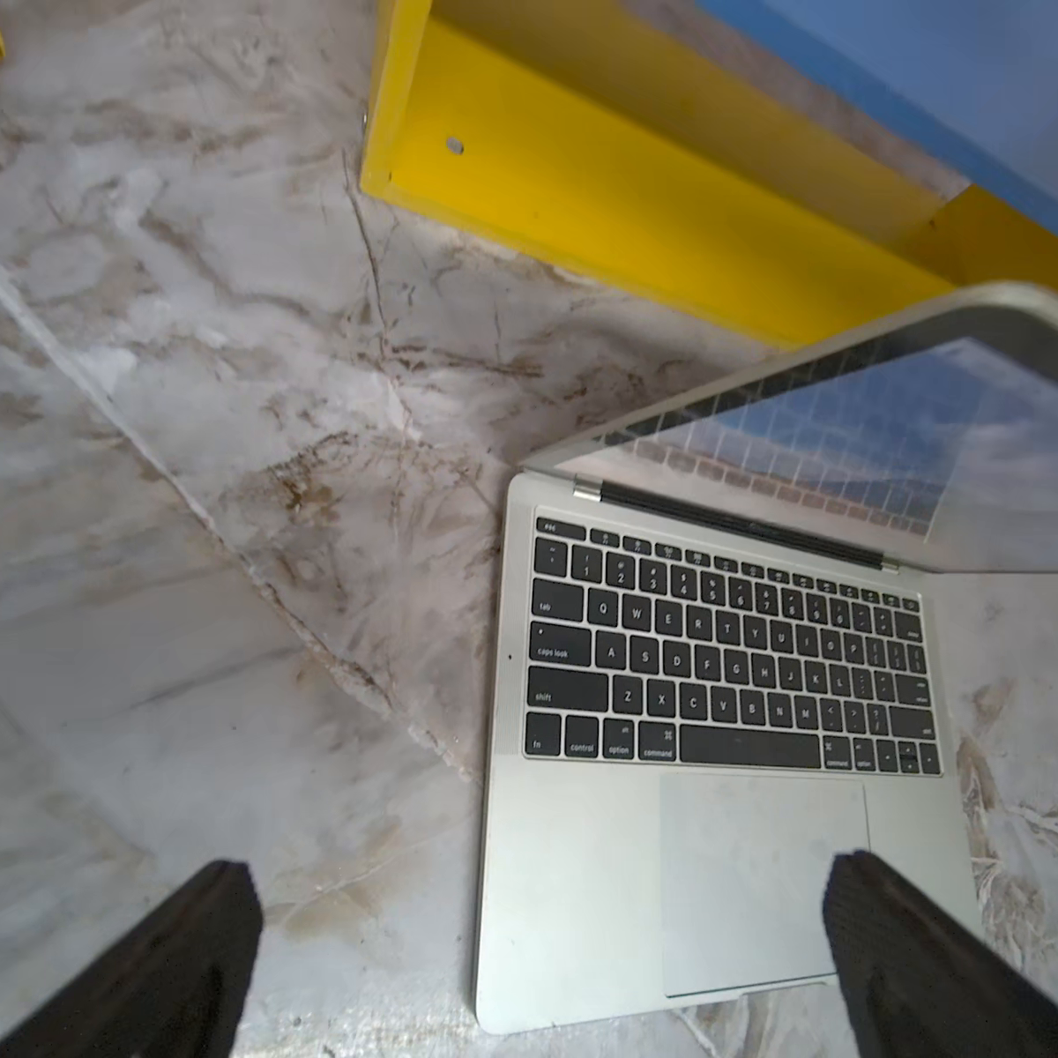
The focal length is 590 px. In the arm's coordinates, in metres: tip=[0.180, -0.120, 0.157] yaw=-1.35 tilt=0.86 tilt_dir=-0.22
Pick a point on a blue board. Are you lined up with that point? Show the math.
Blue board: at (1003, 82)
Where the gripper would land if lowered vertically: (370, 798)
Offset right in the picture ≈ 0.236 m
Offset up in the picture ≈ 0.292 m
Picture right, in the arm's axes = (cos(yaw), sin(yaw)) = (cos(-1.35), sin(-1.35)) = (0.219, -0.976)
Picture up, in the arm's axes = (-sin(yaw), cos(yaw)) = (0.976, 0.219)
Move = offset right × picture right + offset up × picture up = 0.236 × (0.219, -0.976) + 0.292 × (0.976, 0.219) = (0.337, -0.166) m
Goal = tip + move = (0.180, -0.120) + (0.337, -0.166) = (0.517, -0.286) m
Length of the move = √(0.337² + (-0.166)²) = 0.376 m
Lined up (within 0.02 m)? 0.376 ≥ 0.02, so no
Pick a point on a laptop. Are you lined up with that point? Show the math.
Laptop: at (721, 736)
Where the gripper would land if lowered vertically: (370, 798)
Offset right in the picture ≈ 0.163 m
Offset up in the picture ≈ 0.020 m
Picture right, in the arm's axes = (cos(yaw), sin(yaw)) = (cos(-1.35), sin(-1.35)) = (0.219, -0.976)
Picture up, in the arm's axes = (-sin(yaw), cos(yaw)) = (0.976, 0.219)
Move = offset right × picture right + offset up × picture up = 0.163 × (0.219, -0.976) + 0.020 × (0.976, 0.219) = (0.055, -0.155) m
Goal = tip + move = (0.180, -0.120) + (0.055, -0.155) = (0.235, -0.275) m
Length of the move = √(0.055² + (-0.155)²) = 0.164 m
Lined up (within 0.02 m)? 0.164 ≥ 0.02, so no
